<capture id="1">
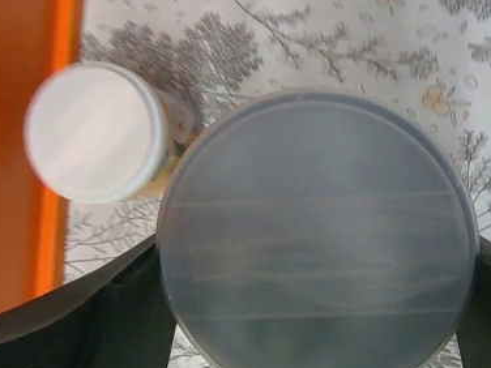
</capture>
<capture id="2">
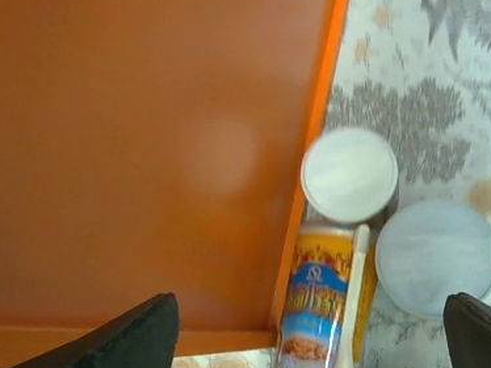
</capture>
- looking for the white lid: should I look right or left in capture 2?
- right
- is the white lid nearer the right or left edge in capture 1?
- left
